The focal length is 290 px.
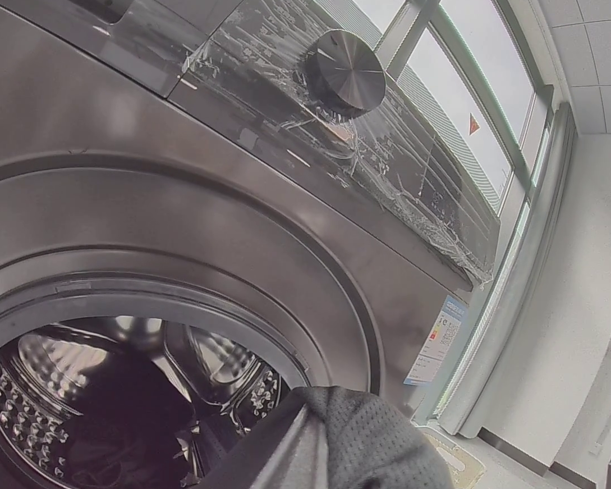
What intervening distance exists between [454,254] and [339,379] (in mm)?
167

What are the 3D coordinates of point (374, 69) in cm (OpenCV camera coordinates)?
(4.6, -12.0, 17.8)

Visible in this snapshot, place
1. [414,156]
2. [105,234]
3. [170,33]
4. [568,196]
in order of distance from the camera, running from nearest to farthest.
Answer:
[170,33], [105,234], [414,156], [568,196]

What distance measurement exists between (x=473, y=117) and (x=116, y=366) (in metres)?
1.91

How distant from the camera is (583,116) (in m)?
1.80

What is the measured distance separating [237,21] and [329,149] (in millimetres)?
96

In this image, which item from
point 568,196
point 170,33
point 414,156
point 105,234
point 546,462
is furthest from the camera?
point 568,196

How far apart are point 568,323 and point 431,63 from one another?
1.97 meters

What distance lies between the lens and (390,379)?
0.28 metres

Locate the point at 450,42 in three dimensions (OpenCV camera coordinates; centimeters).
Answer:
(71.1, -102.9, 118.0)

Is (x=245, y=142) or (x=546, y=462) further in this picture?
(x=546, y=462)

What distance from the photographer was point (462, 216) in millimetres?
269

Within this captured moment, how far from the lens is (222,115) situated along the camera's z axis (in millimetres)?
153

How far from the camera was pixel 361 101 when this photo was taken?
0.573 feet

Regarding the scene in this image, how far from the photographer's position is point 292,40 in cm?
15.8

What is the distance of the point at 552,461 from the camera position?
1.28 m

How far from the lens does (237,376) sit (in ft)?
1.76

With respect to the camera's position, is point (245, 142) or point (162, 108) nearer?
point (162, 108)

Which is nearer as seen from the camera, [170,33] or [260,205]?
[170,33]

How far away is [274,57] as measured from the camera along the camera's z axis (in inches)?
6.05

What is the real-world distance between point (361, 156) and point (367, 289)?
106 mm

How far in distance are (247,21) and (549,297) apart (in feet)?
8.09

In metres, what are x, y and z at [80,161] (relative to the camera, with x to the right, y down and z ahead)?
(-0.119, -0.043, 0.130)
